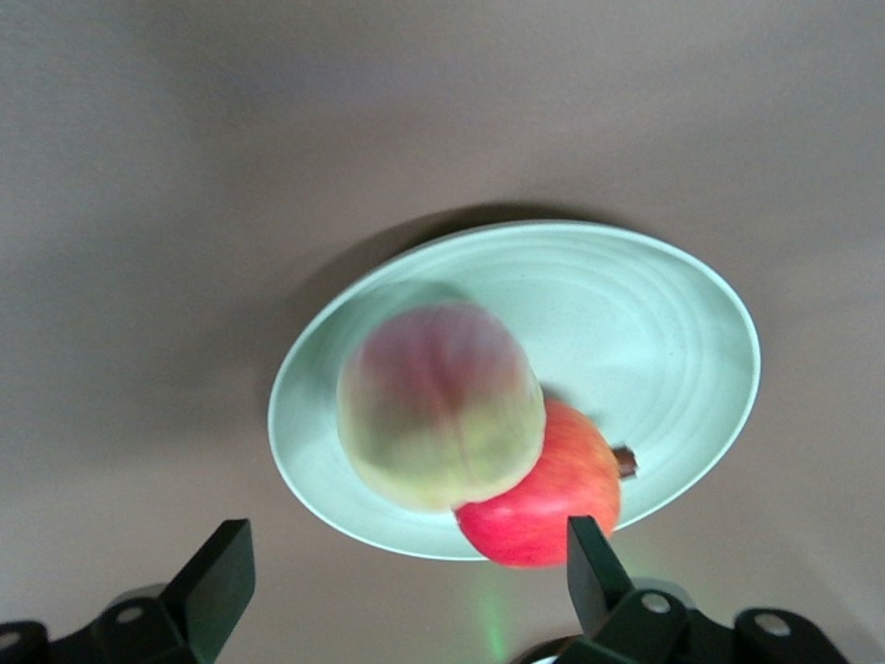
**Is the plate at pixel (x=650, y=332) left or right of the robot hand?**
Right, I think.

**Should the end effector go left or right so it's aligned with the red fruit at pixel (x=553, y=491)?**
My answer: right.

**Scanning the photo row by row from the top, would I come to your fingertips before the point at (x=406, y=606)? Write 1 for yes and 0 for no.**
1.

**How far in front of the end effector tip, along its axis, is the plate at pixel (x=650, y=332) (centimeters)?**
The plate at pixel (x=650, y=332): 8.7 centimeters.

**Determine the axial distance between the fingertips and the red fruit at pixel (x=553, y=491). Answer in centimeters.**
Estimated 5.6 centimeters.

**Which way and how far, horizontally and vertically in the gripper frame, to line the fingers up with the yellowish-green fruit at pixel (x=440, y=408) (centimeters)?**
Move the gripper 0.9 centimeters right and 3.1 centimeters up.

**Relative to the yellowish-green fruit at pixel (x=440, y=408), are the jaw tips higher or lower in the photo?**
The jaw tips are lower in the photo.

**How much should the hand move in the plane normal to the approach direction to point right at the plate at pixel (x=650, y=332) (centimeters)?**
To line the gripper up with the plate at pixel (x=650, y=332) in its own frame, it should move 10.6 centimeters right and 5.1 centimeters up.

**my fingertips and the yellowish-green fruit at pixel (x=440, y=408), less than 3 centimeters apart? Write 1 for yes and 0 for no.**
0

